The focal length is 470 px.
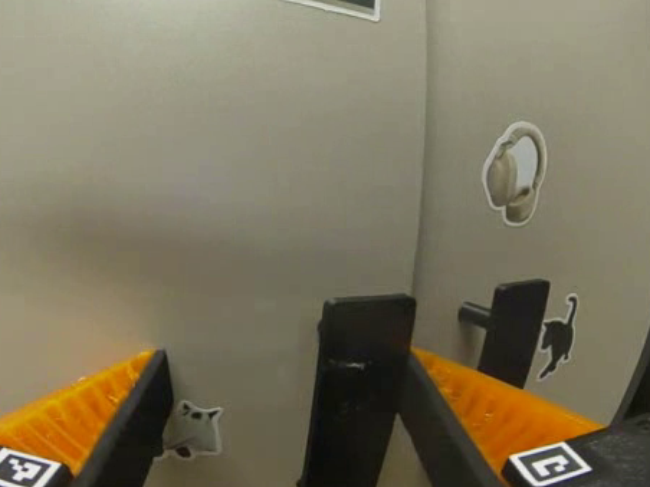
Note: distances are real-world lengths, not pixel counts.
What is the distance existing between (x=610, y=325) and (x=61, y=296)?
0.934 feet

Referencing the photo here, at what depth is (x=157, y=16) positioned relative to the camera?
123 millimetres

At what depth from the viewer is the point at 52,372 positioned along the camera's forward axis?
0.438 ft

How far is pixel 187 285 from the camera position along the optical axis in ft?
0.47

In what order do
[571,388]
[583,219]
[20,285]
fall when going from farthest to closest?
[571,388] > [583,219] > [20,285]

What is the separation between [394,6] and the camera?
0.15 m

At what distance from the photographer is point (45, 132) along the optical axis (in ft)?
0.39

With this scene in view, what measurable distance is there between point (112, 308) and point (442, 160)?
134 millimetres

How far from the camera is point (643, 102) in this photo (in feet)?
0.74

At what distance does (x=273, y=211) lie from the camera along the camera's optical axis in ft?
0.49

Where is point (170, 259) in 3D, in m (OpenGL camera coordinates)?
(-0.049, -0.007, -0.141)

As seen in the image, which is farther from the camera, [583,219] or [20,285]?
[583,219]

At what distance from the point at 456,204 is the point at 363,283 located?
0.174 ft

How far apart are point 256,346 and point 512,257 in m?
0.12

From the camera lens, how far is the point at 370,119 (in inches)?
6.14

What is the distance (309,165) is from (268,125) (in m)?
0.02

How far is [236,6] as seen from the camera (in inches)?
5.16

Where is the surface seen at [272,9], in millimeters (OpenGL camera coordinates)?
(-17, 89, -135)

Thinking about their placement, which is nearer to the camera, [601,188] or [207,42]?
[207,42]

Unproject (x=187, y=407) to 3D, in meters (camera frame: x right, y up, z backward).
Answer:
(-0.047, -0.070, -0.153)

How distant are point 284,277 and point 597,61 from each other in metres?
0.21

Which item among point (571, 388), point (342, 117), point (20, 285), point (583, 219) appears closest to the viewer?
point (20, 285)

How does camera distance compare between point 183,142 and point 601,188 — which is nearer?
point 183,142
